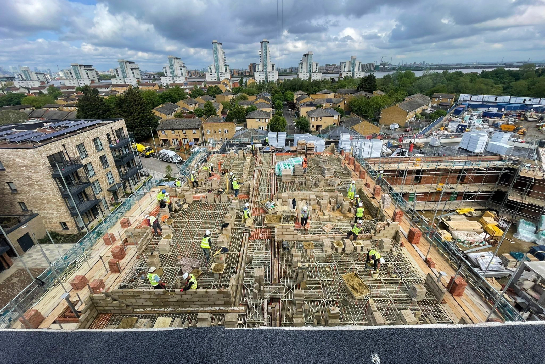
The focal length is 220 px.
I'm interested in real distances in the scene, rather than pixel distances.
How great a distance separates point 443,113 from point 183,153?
5609 centimetres

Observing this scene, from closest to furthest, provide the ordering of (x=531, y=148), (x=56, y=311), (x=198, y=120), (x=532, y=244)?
(x=56, y=311) < (x=532, y=244) < (x=531, y=148) < (x=198, y=120)

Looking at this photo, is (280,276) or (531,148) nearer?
(280,276)

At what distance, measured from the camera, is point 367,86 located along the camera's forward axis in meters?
70.2

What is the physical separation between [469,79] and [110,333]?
111658 millimetres

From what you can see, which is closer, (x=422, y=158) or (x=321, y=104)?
(x=422, y=158)

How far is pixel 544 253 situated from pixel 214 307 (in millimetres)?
23678

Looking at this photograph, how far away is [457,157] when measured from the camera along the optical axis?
25.6 meters

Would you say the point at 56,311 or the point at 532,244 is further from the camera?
the point at 532,244

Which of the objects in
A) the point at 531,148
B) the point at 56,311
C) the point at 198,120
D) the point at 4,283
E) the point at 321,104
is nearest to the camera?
the point at 56,311

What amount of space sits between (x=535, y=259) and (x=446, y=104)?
213 feet

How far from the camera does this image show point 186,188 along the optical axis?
55.1 ft

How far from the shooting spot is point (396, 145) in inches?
1334

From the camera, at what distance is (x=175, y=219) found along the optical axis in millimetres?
13969

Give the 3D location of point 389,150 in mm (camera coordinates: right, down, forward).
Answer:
(15487, -4137, 29859)

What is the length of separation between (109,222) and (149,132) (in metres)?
31.9

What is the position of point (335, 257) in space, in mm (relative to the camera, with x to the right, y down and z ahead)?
(3012, 3600, 10781)

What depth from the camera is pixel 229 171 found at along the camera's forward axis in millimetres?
20047

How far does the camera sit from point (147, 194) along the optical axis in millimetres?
17328

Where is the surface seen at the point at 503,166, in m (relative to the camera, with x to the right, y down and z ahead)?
(24.21, -1.59, 23.56)

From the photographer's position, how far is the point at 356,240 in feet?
36.6

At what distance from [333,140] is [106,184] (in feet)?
96.3

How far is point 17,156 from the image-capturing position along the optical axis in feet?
54.5
